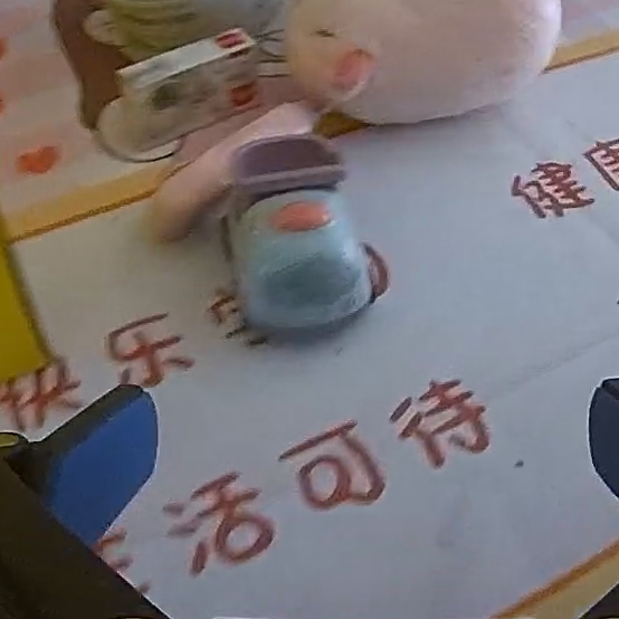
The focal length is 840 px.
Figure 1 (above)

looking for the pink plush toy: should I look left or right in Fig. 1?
right

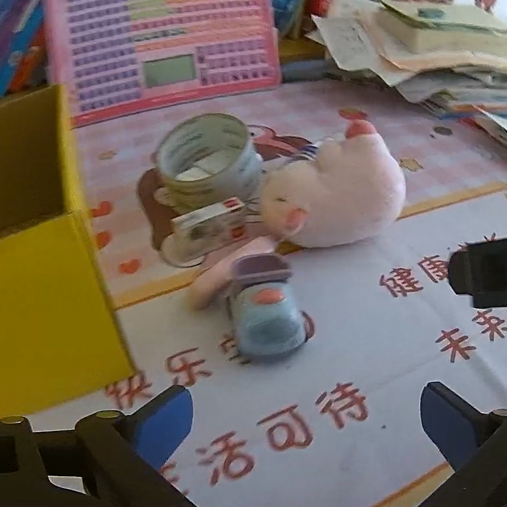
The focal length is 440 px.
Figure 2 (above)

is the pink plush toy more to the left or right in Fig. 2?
right

